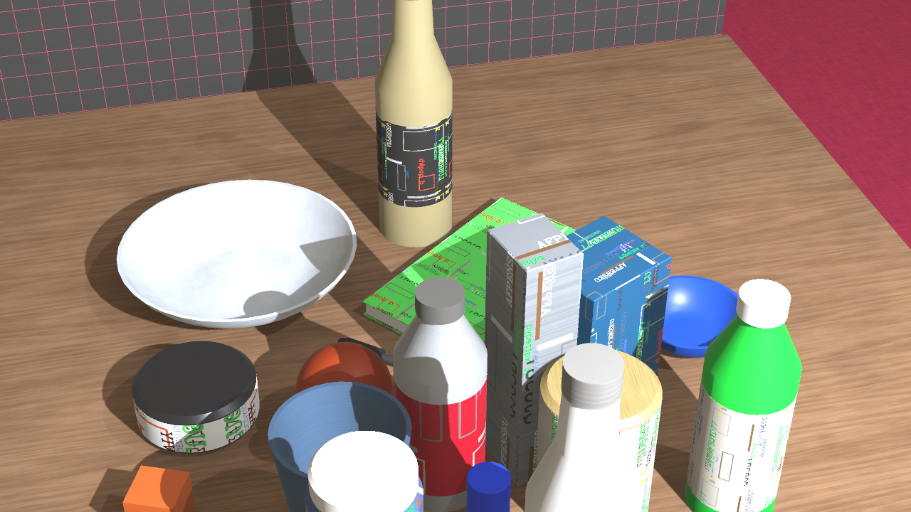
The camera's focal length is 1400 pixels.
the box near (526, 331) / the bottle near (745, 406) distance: 5.4 inches.
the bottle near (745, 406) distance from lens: 32.9 inches.
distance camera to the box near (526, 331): 33.4 inches.
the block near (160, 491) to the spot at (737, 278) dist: 19.2 inches.
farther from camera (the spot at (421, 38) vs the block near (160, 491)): The spot at (421, 38).
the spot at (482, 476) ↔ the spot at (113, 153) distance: 22.0 inches.
